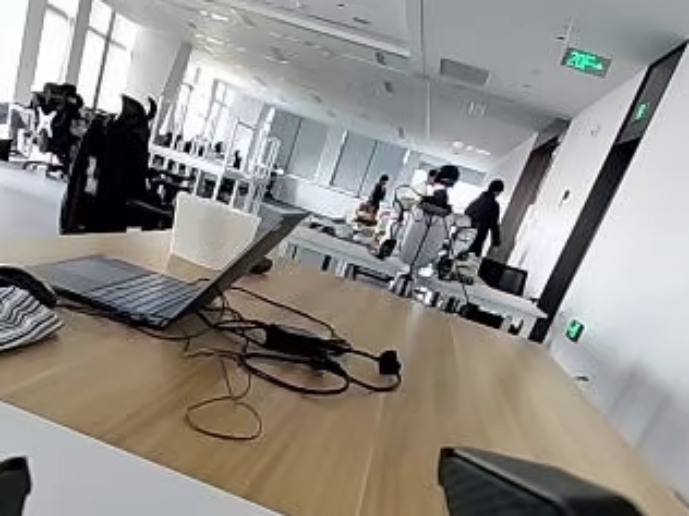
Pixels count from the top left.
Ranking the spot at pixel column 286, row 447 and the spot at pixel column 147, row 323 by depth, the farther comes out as the spot at pixel column 147, row 323.
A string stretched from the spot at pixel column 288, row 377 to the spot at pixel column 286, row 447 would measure 20.9 cm.
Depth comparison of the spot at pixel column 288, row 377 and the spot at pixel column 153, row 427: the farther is the spot at pixel column 288, row 377.
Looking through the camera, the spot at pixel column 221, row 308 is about 104.4 cm away.
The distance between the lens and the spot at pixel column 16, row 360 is 60.8 cm.
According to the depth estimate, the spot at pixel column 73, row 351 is 67.6 cm from the camera.
